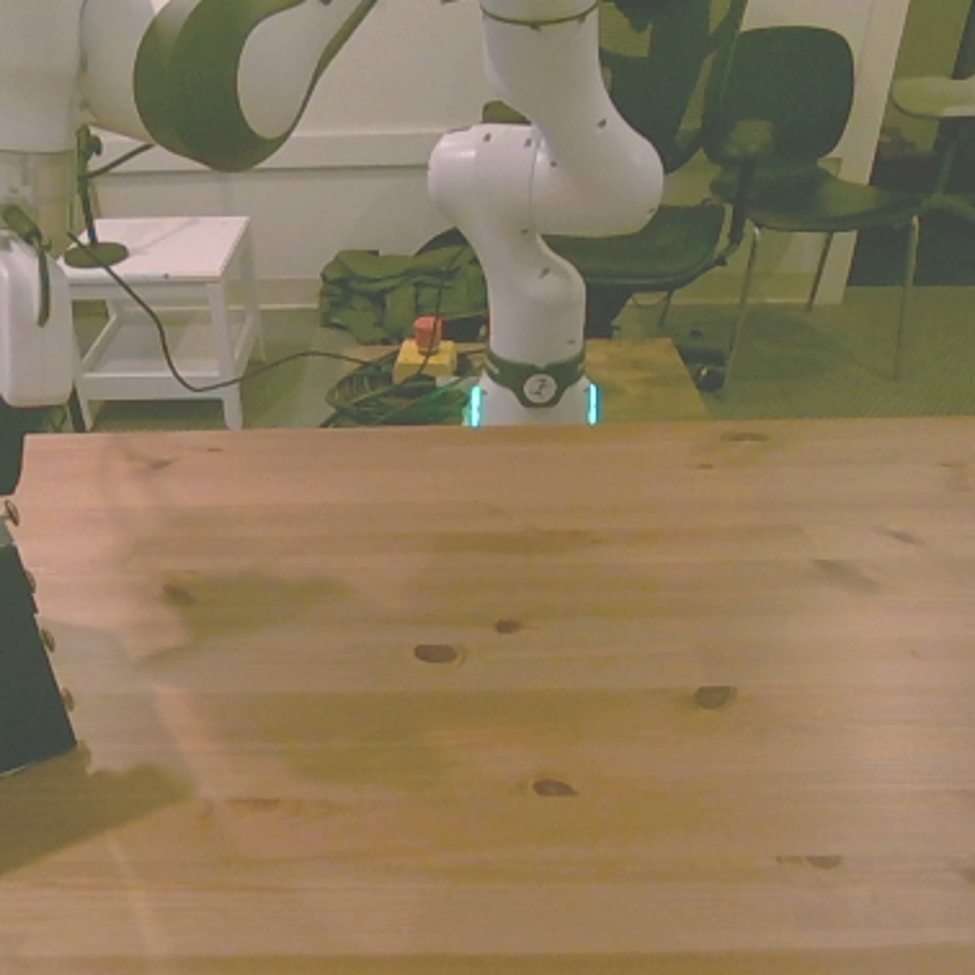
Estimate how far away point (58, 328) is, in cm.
53.3
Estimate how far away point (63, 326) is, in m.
0.534
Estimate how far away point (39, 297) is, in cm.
51.6
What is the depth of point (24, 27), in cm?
50.8
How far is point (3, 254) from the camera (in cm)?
53.1
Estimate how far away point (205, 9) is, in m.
0.517
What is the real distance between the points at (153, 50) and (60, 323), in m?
0.152
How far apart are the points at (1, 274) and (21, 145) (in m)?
0.074
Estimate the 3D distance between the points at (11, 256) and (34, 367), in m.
0.059
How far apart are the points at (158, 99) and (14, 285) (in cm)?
12.6
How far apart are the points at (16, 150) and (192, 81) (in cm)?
10.7
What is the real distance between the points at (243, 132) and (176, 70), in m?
0.046
